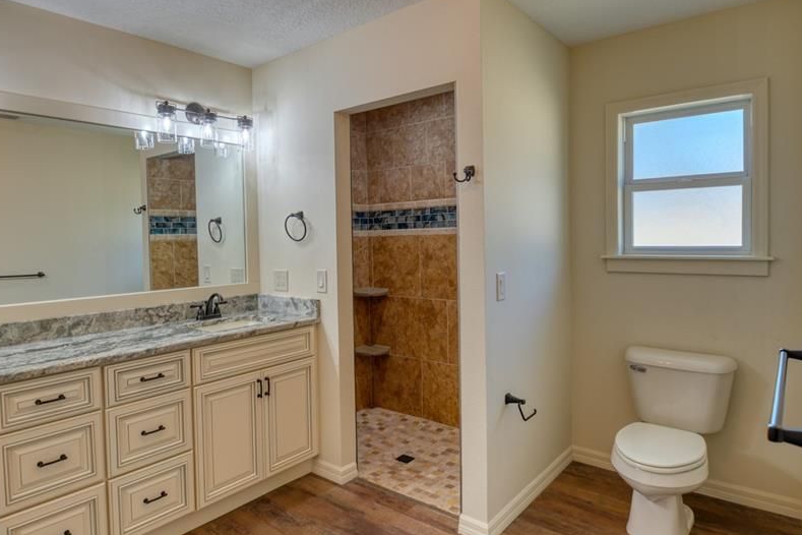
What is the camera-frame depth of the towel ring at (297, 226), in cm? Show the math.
Edge pixels: (296, 211), (296, 242)
True size across the view ≈ 17.9 cm
Apparent size = 242 - 211 = 31 px
Focal length ≈ 520 px
Distance = focal length × true size / apparent size = 520 × 17.9 / 31 = 300.3 cm
